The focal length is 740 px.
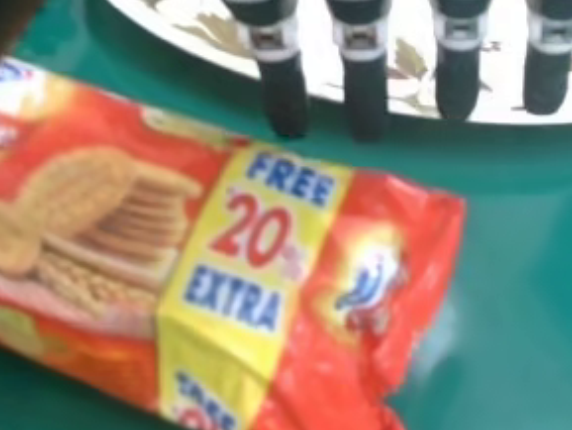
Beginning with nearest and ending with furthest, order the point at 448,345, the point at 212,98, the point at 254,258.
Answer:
the point at 254,258 < the point at 448,345 < the point at 212,98

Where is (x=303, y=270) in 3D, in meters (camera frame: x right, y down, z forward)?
(0.003, 0.010, 0.133)

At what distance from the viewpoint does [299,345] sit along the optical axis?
131 millimetres

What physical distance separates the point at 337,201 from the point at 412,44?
16.9 centimetres

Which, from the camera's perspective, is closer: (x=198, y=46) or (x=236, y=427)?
(x=236, y=427)

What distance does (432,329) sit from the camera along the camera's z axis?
7.34 inches

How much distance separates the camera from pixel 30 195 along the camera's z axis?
0.454 ft

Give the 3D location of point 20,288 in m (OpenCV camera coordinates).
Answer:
(-0.050, 0.014, 0.136)

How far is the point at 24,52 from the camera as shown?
268mm

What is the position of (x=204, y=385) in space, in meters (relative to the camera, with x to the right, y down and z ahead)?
(-0.015, 0.030, 0.133)

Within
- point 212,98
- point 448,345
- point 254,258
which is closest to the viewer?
point 254,258

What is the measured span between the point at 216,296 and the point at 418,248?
4.3 centimetres

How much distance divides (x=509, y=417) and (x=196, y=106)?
144 mm

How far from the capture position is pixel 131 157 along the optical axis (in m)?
0.140

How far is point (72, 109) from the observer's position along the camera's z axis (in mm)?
146

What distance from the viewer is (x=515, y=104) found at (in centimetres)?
26.1

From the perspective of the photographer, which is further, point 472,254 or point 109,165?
point 472,254

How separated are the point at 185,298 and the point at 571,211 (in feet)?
0.478

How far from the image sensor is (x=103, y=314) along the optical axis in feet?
0.436

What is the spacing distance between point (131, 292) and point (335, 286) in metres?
0.036

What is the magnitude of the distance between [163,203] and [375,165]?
112mm

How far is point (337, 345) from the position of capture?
0.440ft

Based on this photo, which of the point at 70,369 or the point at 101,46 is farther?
the point at 101,46
